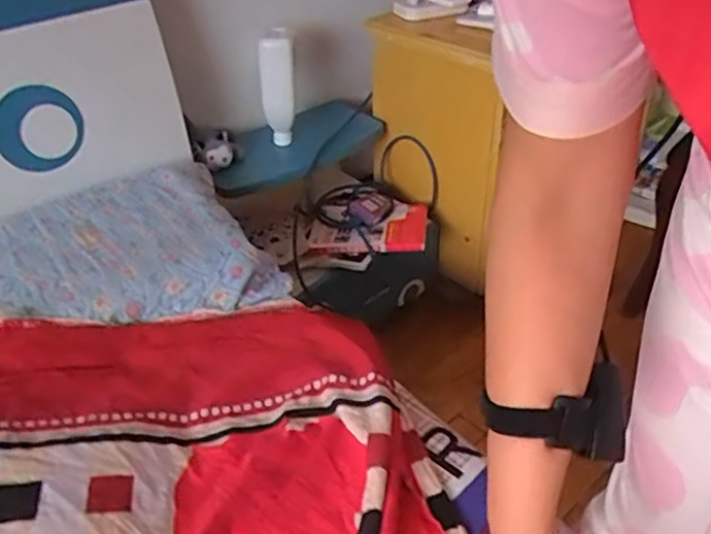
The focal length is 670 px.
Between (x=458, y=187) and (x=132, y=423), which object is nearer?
(x=132, y=423)

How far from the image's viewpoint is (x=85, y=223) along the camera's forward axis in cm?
113.4

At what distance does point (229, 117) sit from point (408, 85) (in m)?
0.418

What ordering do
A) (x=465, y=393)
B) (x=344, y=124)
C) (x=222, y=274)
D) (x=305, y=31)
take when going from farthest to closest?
(x=305, y=31), (x=344, y=124), (x=465, y=393), (x=222, y=274)

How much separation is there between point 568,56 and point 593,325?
18.9 cm

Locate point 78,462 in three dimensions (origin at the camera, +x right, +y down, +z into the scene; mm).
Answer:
(-323, 228, 780)

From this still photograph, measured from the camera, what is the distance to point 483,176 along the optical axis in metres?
1.486

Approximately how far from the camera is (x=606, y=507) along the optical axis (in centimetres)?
72.5

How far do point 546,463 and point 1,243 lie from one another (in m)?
0.972

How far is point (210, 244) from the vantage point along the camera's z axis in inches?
43.84

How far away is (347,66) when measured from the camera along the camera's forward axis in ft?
6.311

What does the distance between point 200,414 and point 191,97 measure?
779mm

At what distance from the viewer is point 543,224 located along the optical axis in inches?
16.75

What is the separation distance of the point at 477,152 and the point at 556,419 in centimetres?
112.3

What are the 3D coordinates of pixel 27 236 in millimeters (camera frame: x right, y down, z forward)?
(-543, -50, 1105)

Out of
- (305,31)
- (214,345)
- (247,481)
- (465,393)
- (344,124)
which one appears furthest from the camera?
(305,31)

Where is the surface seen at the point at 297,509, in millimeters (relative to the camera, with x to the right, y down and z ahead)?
(-67, 279, 768)

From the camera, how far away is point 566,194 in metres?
0.414

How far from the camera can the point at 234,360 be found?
0.957 meters

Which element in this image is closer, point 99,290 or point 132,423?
point 132,423

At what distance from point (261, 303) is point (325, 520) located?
1.403ft

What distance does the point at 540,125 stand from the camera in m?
0.375

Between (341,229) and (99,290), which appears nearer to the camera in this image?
(99,290)
